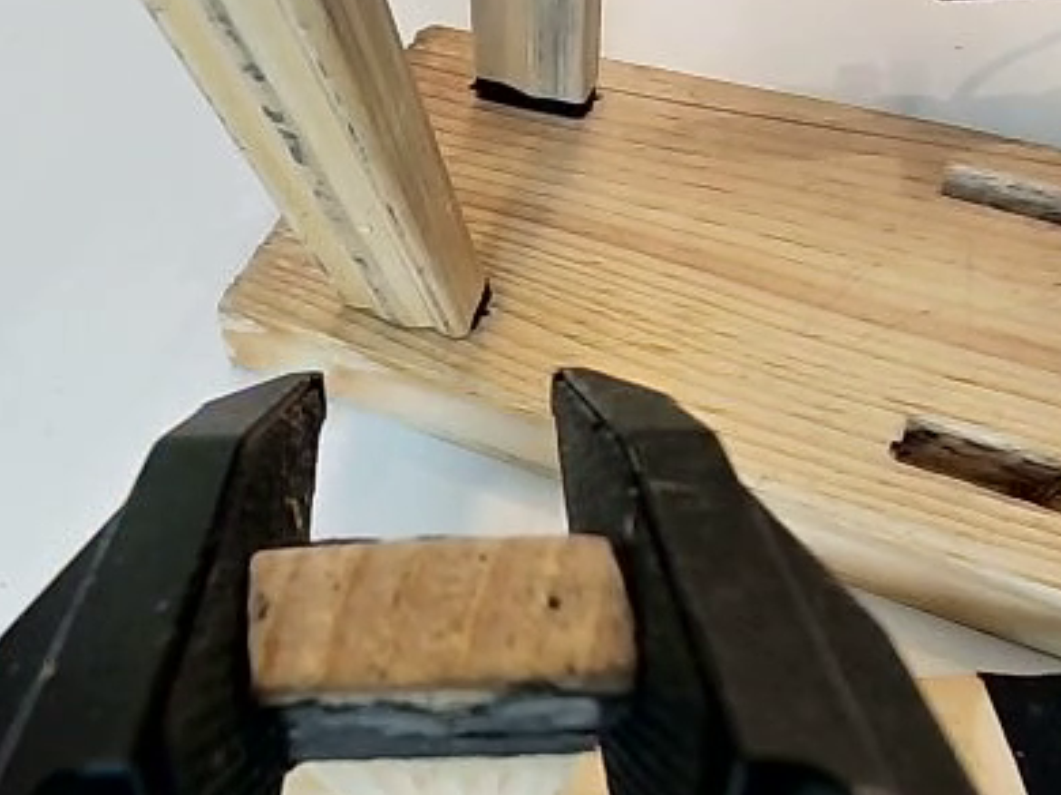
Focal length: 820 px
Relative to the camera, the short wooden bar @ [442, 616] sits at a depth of 6.6 cm.
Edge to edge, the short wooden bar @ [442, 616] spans 1.8 cm.
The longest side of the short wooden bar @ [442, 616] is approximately 3.1 cm.
